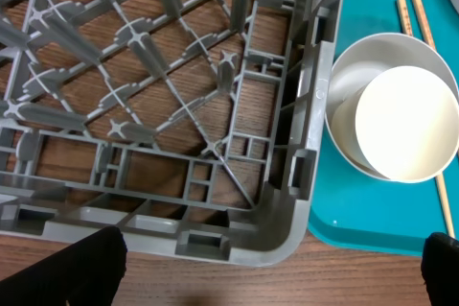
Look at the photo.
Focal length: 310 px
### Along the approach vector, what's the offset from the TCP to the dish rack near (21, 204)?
66 mm

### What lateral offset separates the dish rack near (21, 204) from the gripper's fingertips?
141 mm left

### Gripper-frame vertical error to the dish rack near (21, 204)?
39 mm down

